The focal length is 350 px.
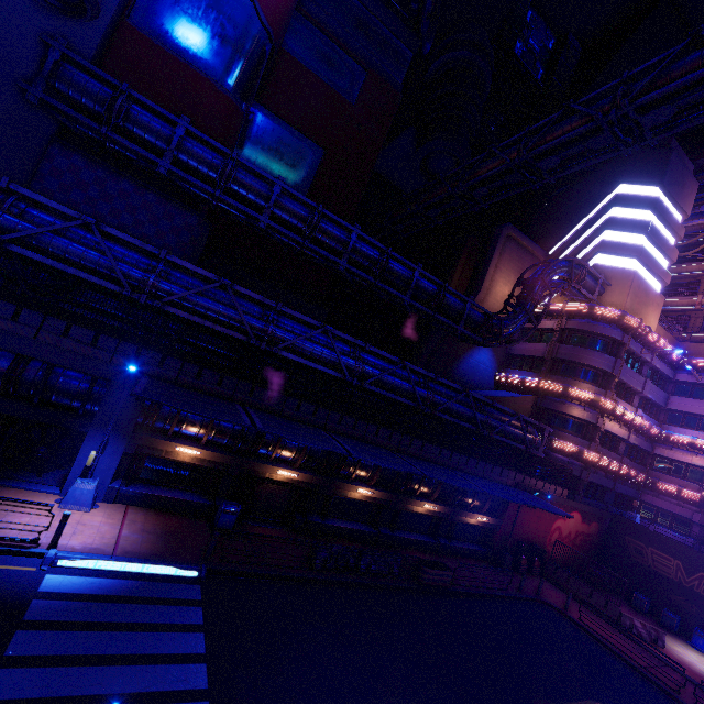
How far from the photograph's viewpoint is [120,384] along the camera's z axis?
48.4 feet

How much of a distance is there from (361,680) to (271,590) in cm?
446

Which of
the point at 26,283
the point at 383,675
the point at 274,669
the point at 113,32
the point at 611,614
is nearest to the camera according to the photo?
the point at 274,669

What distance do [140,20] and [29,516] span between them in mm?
23013

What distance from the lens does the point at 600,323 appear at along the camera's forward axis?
31.5m

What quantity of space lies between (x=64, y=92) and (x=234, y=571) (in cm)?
2142

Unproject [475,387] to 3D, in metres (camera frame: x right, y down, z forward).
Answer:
(12.67, 3.66, 36.03)

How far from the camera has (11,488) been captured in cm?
1350

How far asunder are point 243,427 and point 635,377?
35.7 m

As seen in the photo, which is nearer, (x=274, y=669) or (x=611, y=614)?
(x=274, y=669)

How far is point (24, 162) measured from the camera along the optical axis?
15180mm

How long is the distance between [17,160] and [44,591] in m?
16.6

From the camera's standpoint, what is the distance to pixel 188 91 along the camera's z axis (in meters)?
18.6

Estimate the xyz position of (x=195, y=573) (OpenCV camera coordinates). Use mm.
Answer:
(-5716, 8083, 12836)

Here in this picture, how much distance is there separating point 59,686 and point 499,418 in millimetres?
23617

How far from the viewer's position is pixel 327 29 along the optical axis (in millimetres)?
29312

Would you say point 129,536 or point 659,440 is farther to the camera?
point 659,440

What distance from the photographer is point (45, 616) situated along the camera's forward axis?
926cm

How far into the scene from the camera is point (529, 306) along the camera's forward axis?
28531 mm

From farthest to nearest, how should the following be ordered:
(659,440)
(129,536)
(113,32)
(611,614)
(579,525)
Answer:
(659,440) > (579,525) > (611,614) > (113,32) > (129,536)

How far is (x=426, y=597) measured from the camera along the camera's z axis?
1756 cm

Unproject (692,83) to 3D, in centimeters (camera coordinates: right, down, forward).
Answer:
(1343, -1061, 1388)

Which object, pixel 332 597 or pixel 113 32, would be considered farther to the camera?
pixel 113 32
